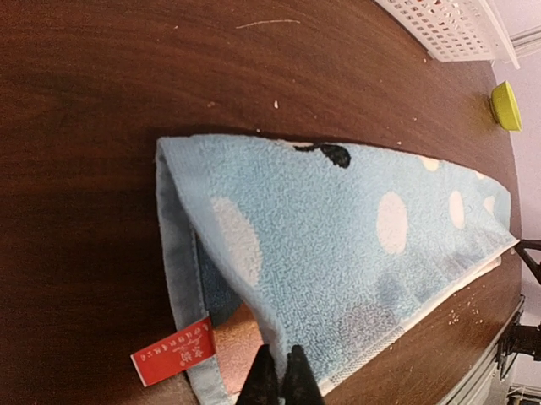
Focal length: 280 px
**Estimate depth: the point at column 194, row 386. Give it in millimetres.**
Its depth is about 112 millimetres.

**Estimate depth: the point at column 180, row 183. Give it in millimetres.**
Its depth is about 108 millimetres.

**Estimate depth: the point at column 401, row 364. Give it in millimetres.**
Its depth is about 201 millimetres.

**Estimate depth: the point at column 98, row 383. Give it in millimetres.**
Its depth is about 90 millimetres.

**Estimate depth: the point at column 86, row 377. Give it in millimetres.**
Its depth is about 88 millimetres.

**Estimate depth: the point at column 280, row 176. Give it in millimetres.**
Its depth is about 135 millimetres.

